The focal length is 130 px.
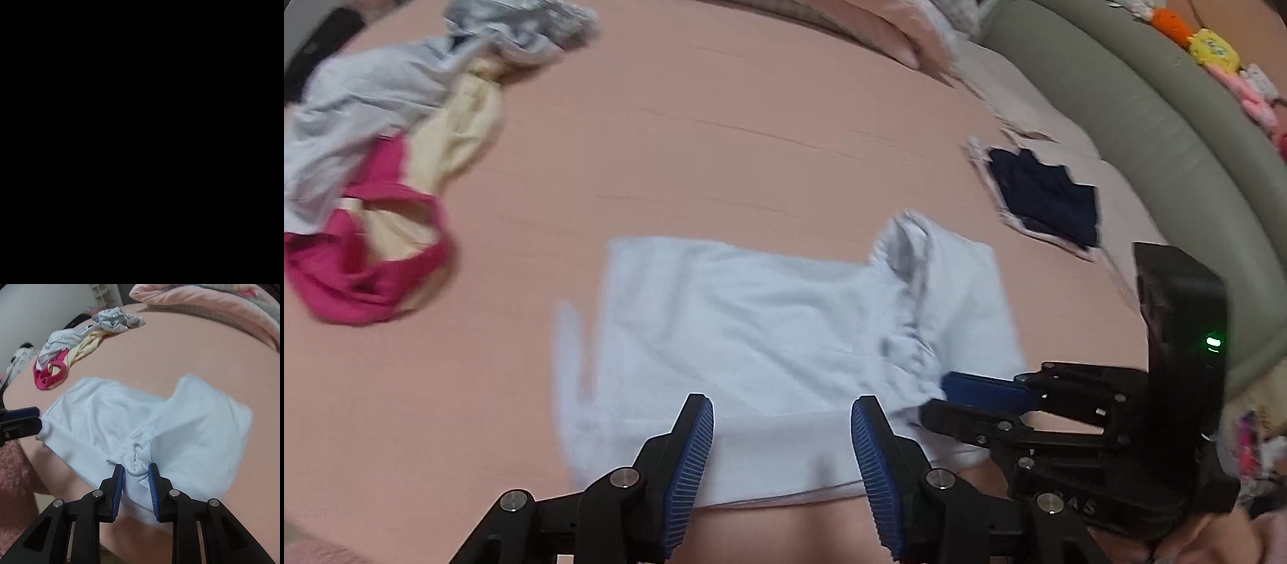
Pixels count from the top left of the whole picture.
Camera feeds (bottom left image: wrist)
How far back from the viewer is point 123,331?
1.332ft

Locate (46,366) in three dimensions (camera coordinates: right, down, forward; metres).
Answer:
(-0.263, -0.169, 0.285)

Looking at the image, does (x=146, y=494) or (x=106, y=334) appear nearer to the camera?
(x=146, y=494)

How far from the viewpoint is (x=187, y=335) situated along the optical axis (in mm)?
315

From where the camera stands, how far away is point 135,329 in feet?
1.33

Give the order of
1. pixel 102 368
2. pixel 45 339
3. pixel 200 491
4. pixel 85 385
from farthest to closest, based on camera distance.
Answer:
1. pixel 45 339
2. pixel 102 368
3. pixel 85 385
4. pixel 200 491

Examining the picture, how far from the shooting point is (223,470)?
112 millimetres

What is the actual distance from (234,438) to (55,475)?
24.1 cm

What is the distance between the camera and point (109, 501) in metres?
0.07

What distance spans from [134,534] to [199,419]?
0.14 meters

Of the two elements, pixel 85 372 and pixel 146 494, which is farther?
pixel 85 372

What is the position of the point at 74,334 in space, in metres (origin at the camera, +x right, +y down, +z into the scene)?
(-0.213, -0.304, 0.330)

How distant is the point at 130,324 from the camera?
41.4 centimetres

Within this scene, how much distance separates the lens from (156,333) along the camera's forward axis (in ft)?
1.13

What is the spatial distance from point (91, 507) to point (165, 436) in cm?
9.6

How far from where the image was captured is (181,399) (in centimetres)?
15.8

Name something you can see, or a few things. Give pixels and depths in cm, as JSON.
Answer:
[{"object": "white garment", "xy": [98, 415], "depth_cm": 16.9}]

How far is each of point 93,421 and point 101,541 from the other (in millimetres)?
148
